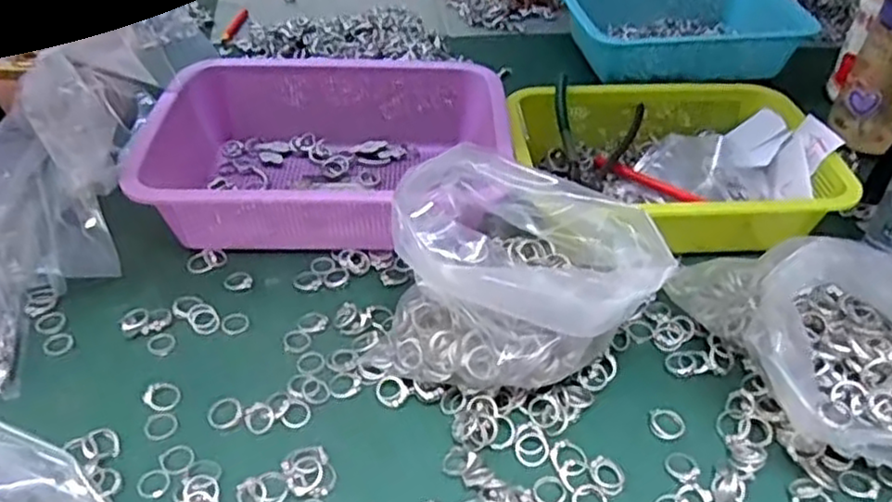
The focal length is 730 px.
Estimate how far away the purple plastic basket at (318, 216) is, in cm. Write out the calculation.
Edge pixels: (128, 154), (514, 154)
Actual span ≈ 34.8 cm
Span in the image = 514 − 128 = 386 px
Distance = focal length × actual span / span in the image = 730 × 34.8 / 386 = 65.8 cm
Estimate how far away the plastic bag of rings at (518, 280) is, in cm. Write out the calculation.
Edge pixels: (399, 258), (674, 258)
Actual span ≈ 17.9 cm
Span in the image = 674 − 399 = 275 px
Distance = focal length × actual span / span in the image = 730 × 17.9 / 275 = 47.5 cm
